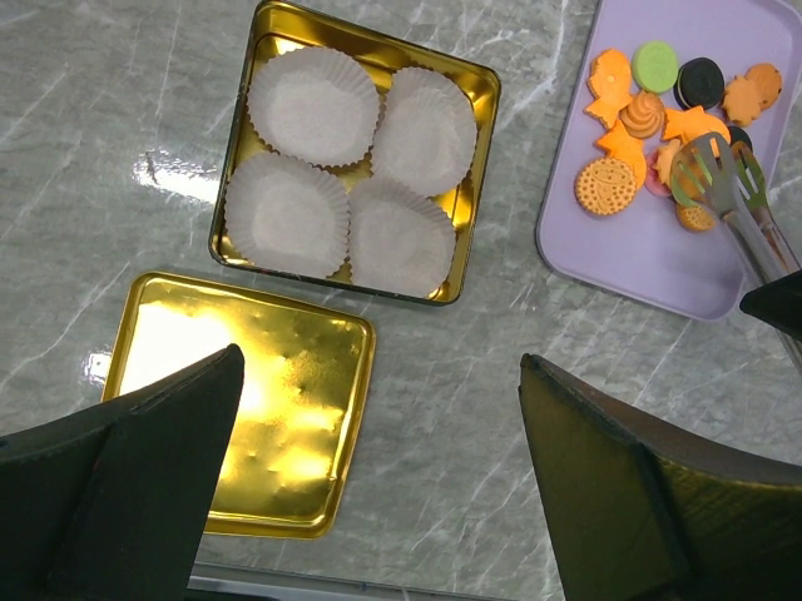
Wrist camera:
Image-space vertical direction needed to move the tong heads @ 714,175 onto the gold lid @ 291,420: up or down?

down

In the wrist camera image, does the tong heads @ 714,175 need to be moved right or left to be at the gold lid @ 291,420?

left

